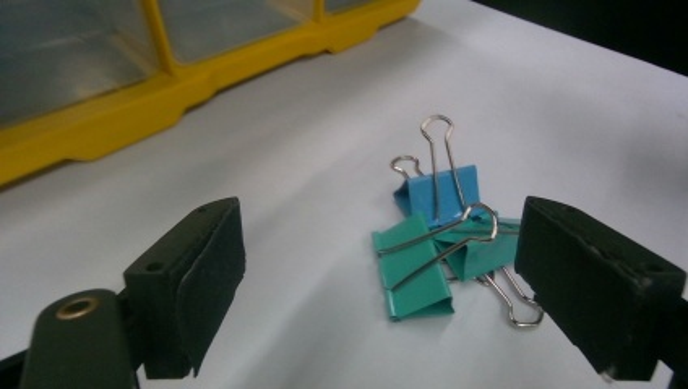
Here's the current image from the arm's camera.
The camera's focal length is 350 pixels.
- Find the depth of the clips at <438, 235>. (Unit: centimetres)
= 16.4
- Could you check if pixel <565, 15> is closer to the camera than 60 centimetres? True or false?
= true
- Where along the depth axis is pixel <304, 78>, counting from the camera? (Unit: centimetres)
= 25.9
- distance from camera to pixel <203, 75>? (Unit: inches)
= 8.2
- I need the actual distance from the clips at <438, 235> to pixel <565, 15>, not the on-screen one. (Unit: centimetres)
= 44.5
